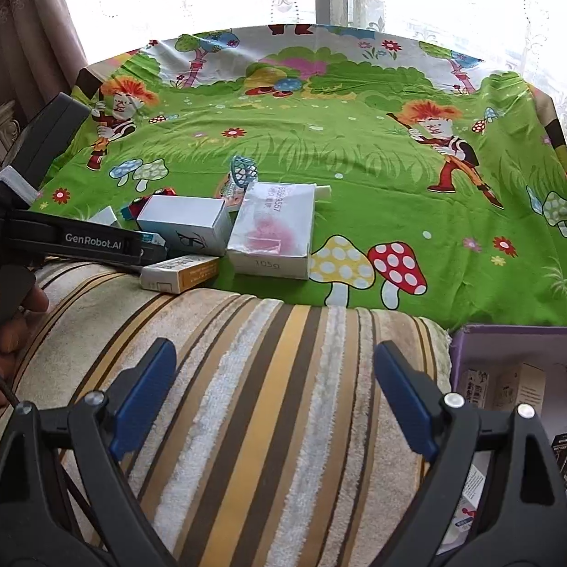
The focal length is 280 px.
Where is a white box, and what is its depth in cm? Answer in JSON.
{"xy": [270, 240], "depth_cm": 22.4}
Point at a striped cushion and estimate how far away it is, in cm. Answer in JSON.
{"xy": [275, 460], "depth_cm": 9.1}
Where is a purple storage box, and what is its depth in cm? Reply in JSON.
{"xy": [485, 351], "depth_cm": 21.9}
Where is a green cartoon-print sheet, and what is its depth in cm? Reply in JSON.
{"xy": [455, 219], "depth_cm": 26.6}
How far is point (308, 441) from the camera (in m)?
0.10
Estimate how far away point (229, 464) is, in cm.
8.7
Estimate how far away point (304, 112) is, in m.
0.43
